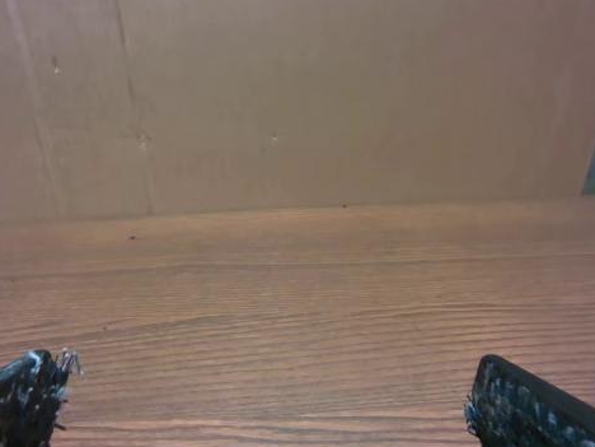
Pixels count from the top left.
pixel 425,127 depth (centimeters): 60.2
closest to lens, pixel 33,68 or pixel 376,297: pixel 376,297
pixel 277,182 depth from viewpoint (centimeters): 62.4
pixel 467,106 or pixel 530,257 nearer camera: pixel 530,257
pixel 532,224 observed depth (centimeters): 57.3
